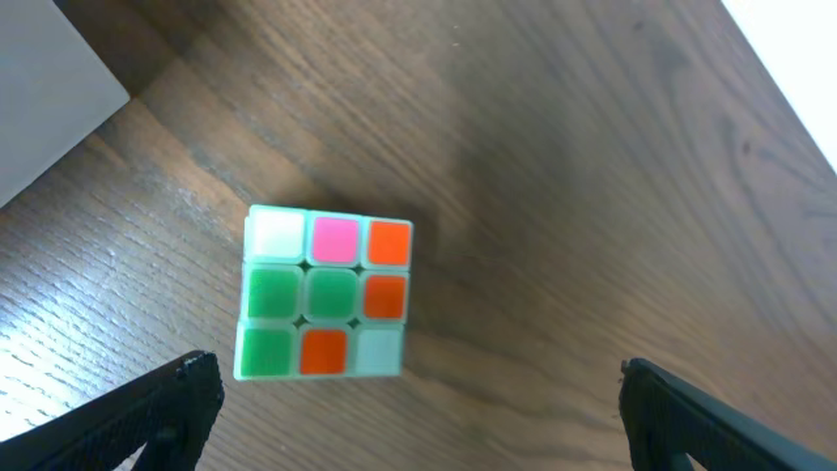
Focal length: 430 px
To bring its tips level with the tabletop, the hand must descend 113 millimeters.
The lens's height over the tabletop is 202 millimeters.
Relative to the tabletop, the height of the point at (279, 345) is 56 millimeters.
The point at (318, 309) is 57 millimeters above the tabletop.
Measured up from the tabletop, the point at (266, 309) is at 56 millimeters.
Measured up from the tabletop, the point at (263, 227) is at 56 millimeters.
